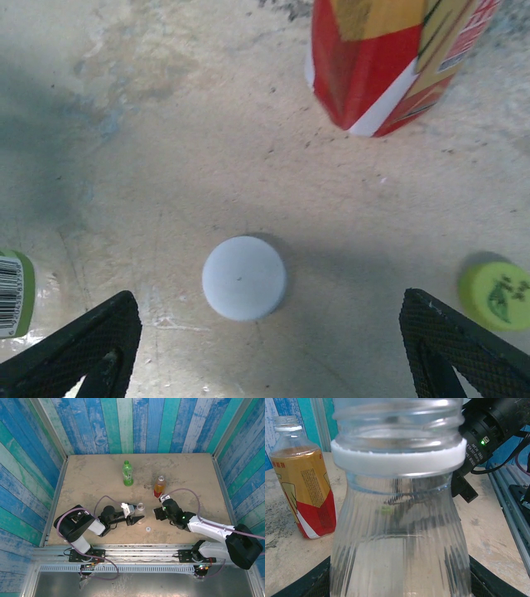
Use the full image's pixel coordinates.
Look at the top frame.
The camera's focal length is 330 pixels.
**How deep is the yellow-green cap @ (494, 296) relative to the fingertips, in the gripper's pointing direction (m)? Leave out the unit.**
0.038

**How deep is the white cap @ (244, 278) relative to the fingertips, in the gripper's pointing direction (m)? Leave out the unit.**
0.048

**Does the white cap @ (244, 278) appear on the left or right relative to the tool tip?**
left

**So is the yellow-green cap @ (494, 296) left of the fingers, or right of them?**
right

